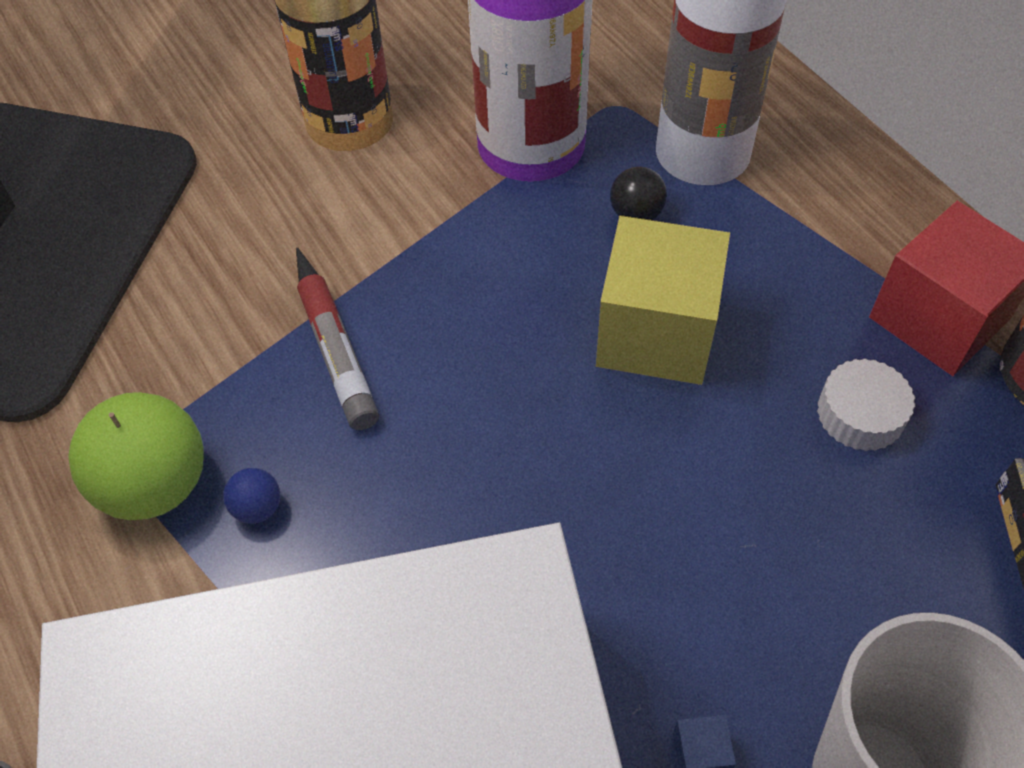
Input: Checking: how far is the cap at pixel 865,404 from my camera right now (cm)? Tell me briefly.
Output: The camera is 55.8 centimeters from the cap at pixel 865,404.
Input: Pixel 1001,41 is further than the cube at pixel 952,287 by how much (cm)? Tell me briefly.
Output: 141.6 centimeters more distance.
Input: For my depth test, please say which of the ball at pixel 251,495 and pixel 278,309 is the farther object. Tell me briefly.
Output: Pixel 278,309 is the more distant one.
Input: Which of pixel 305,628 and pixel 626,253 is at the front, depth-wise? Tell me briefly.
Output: Pixel 305,628 is closer to the camera.
